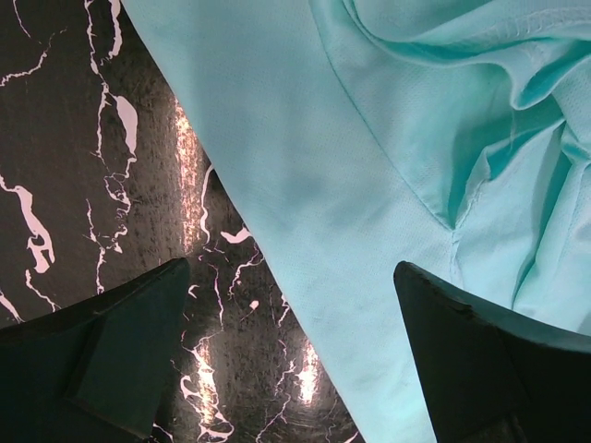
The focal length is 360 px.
Prompt: if the hand moves 15 cm straight ahead, does it still fall short of the teal cloth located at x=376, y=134
A: No
B: Yes
Response: A

Prompt: aim check on the teal cloth, tolerance 3 cm
A: Yes
B: No
Response: B

